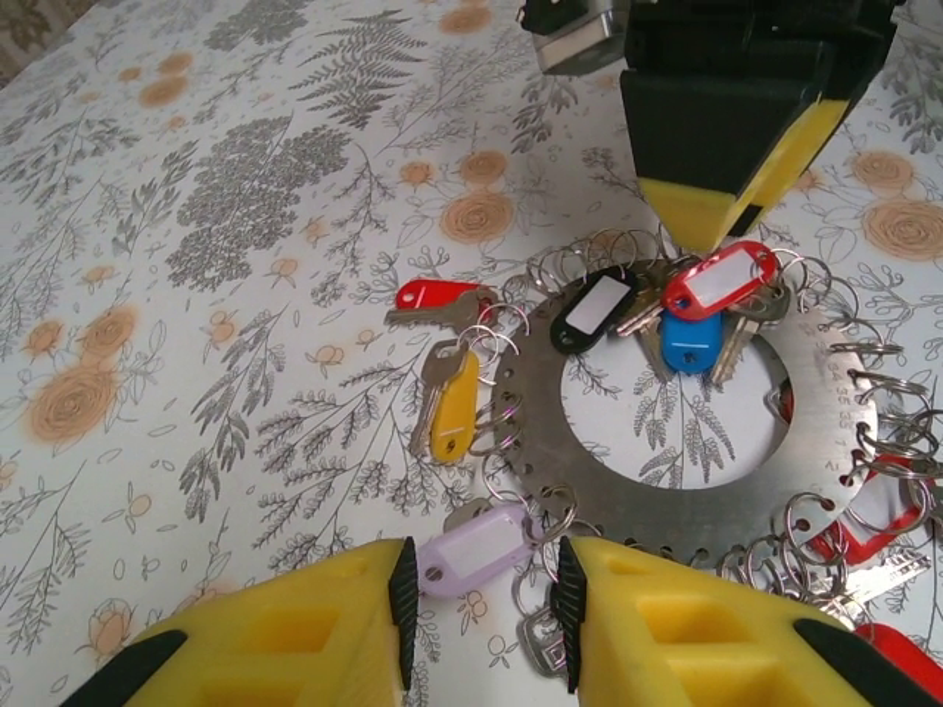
Should a rope on the red tag at x=719, y=280 be pulled rightwards to centre it in the frame?
A: yes B: no

B

Rejecting the object shown higher in the frame, which of the black tag at x=596, y=311 or the lilac tag at x=473, y=548 would be chosen?
A: the lilac tag B: the black tag

A

If objects in the photo were listed from top to bottom, which of the red tag at x=719, y=280 or the lilac tag at x=473, y=548 would come earlier?
A: the lilac tag B: the red tag

B

Sorting the lilac tag at x=473, y=548 and the red tag at x=719, y=280 by pixel x in descending order, which comes first, the red tag at x=719, y=280 or the lilac tag at x=473, y=548?
A: the lilac tag B: the red tag

B

